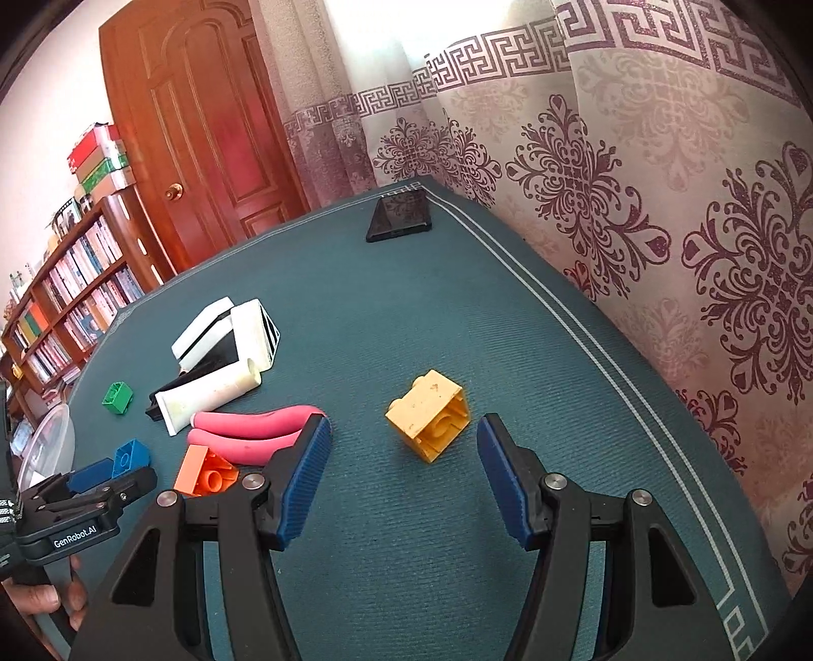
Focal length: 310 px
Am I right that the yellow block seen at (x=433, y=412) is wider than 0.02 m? Yes
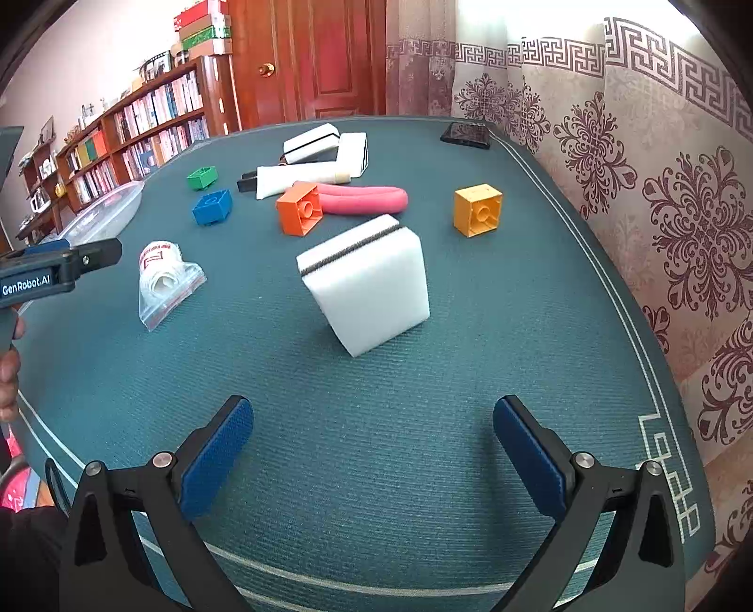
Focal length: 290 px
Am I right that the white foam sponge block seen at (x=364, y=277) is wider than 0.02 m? Yes
